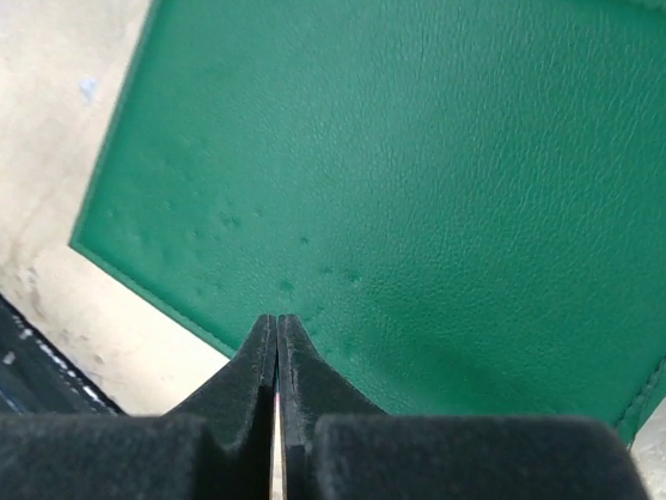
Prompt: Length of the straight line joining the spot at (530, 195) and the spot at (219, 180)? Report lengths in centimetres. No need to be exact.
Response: Close to 11 centimeters.

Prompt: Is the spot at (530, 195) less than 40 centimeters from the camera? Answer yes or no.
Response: Yes

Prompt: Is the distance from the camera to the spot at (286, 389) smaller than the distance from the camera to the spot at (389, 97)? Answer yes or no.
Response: Yes

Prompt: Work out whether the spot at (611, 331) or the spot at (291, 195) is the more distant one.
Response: Looks like the spot at (291, 195).

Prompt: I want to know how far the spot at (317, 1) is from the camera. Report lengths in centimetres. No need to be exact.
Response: Around 19 centimeters.

